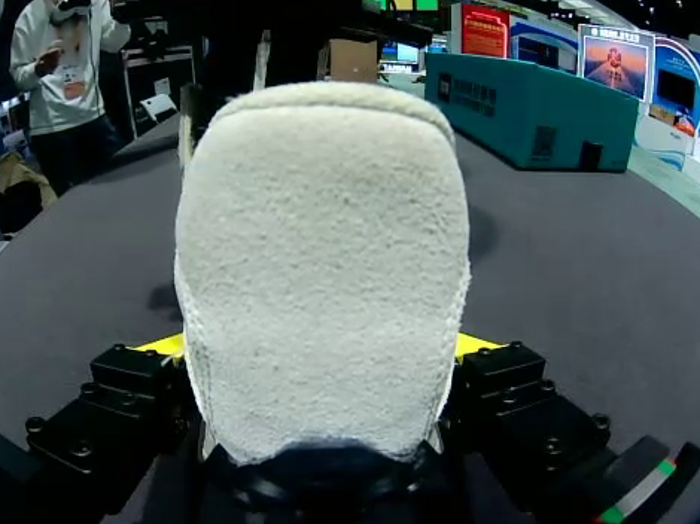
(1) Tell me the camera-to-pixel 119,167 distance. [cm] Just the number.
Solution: 35.9
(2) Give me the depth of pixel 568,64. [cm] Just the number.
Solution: 513.6
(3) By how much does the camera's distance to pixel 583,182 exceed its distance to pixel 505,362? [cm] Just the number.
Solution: 27.0
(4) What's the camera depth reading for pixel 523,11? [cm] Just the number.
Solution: 497.7
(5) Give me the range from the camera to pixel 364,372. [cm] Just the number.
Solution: 5.8
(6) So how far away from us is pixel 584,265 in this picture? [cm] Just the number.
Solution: 20.2
